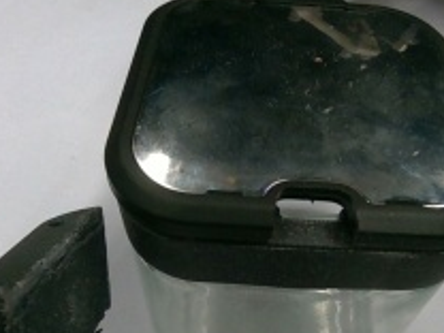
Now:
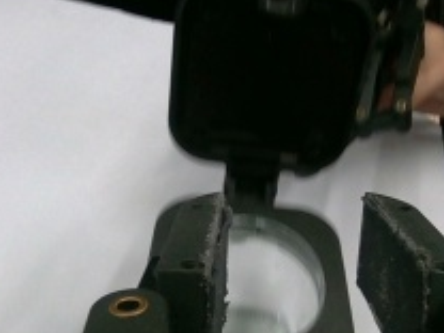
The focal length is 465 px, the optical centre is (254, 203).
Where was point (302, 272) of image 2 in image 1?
hidden
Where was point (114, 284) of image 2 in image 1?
hidden
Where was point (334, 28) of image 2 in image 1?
out of view
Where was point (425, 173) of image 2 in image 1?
out of view
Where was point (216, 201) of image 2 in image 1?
on the gripper
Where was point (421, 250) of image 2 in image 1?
on the gripper
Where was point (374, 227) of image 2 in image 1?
on the gripper
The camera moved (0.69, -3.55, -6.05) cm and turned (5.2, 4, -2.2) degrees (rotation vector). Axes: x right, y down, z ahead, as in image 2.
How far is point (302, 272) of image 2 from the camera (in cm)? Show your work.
Same point in image 1: hidden, so can't triangulate
Estimated depth ≈ 27.5 cm
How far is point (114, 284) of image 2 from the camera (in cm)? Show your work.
Same point in image 1: hidden, so can't triangulate
Estimated depth ≈ 25.1 cm
